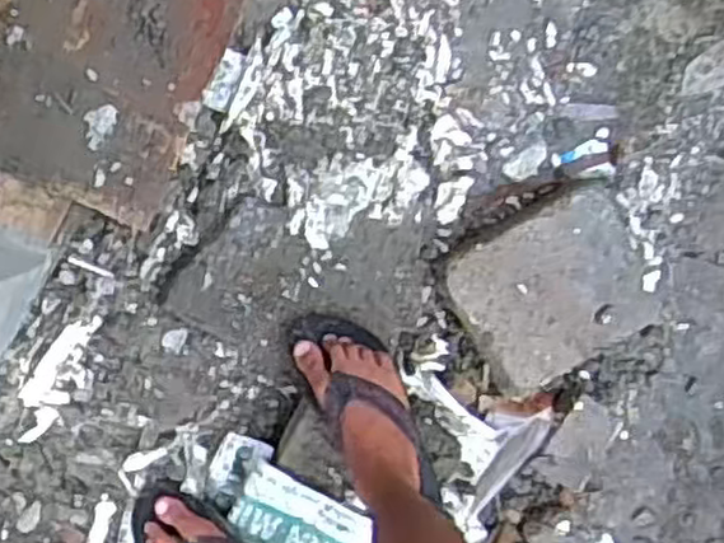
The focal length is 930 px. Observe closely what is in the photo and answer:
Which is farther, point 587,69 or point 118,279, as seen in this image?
point 587,69

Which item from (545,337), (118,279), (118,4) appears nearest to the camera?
(118,4)

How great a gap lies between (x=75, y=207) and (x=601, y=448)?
0.735 metres

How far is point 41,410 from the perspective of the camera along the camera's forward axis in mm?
1144

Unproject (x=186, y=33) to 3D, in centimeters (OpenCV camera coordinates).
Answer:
(-18.8, -25.5, 98.5)

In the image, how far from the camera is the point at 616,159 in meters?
1.271

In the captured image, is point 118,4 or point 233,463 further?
point 233,463

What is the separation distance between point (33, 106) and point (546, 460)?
2.518 ft

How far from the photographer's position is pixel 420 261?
1.189 metres

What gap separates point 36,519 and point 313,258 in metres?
0.495

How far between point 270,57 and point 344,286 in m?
0.298

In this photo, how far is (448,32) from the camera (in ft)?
4.008

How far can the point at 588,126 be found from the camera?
125.8 cm

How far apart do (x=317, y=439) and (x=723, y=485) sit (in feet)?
1.856

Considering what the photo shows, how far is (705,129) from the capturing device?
128.1 cm

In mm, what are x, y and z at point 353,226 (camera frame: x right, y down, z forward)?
(-12, -56, 1167)

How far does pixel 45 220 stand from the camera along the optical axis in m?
1.003

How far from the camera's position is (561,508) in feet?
4.135

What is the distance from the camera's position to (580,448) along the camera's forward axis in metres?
1.235

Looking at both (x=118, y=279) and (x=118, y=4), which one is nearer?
(x=118, y=4)

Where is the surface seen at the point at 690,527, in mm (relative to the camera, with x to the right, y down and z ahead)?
(437, 342, 1306)

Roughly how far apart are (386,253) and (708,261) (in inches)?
17.67

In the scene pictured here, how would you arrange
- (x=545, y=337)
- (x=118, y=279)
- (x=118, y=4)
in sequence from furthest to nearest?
(x=545, y=337) > (x=118, y=279) > (x=118, y=4)
